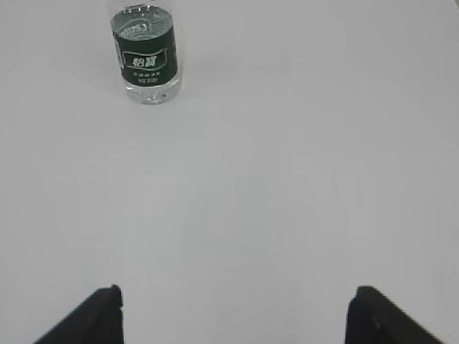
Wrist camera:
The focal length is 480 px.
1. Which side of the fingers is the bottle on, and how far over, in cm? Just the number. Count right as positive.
-7.7
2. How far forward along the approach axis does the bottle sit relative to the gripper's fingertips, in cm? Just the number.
37.8
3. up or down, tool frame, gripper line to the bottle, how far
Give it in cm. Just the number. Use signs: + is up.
5.1
